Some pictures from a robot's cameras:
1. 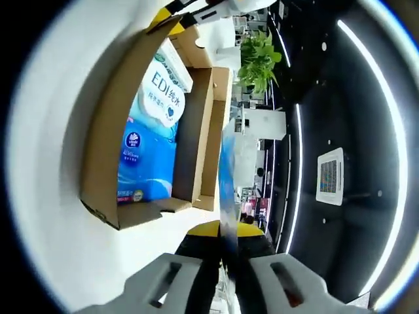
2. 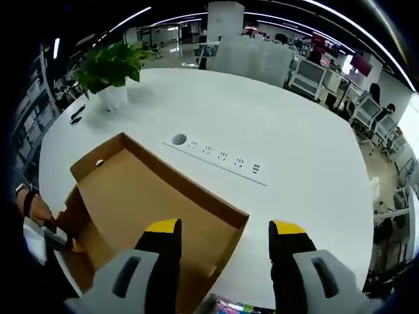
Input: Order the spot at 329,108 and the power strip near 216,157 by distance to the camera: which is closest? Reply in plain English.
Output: It looks like the power strip near 216,157 is nearer.
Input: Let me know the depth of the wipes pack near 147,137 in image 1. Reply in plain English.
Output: The depth is 150 millimeters.
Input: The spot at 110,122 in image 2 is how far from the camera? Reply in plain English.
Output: Close to 419 millimeters.
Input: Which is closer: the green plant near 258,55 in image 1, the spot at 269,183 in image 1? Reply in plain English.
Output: The green plant near 258,55 in image 1 is nearer.
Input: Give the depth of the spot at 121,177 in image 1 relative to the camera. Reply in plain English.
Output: The spot at 121,177 in image 1 sits about 112 millimeters away.
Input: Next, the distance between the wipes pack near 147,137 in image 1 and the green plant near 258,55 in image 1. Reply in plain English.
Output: Straight line: 657 millimeters.
